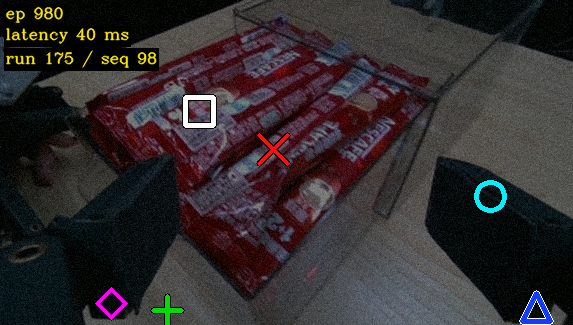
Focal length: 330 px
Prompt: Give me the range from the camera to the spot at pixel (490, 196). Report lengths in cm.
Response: Approximately 7.4 centimeters.

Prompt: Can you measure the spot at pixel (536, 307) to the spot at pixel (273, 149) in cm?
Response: Approximately 11.0 centimeters.

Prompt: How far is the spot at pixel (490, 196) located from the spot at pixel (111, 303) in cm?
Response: Approximately 8.5 centimeters.

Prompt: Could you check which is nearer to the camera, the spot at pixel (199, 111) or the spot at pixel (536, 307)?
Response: The spot at pixel (536, 307).

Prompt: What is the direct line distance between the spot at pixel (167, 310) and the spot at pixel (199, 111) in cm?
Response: Approximately 12.7 centimeters.

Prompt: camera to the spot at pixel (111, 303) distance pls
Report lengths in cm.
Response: Approximately 6.5 centimeters.

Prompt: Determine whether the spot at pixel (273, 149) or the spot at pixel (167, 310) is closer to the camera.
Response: The spot at pixel (273, 149).

